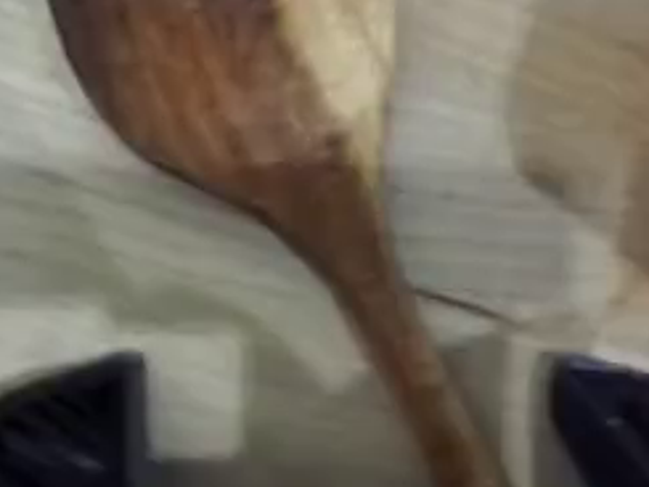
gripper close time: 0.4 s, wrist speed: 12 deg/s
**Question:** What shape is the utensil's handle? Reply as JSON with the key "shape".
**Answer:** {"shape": "long and narrow"}

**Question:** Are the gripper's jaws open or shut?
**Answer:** Open

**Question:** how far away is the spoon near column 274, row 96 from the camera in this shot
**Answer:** 20.8 cm

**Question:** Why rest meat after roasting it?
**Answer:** Resting lets the juices settle back through the meat, so less runs out when it's cut.

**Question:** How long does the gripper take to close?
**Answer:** The gripper takes 0.4 s to close.

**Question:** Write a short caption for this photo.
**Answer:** A brown wooden utensil lies on a pale surface between two dark gripper tips.

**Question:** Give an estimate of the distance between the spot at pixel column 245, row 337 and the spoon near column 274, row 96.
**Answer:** 5.1 cm

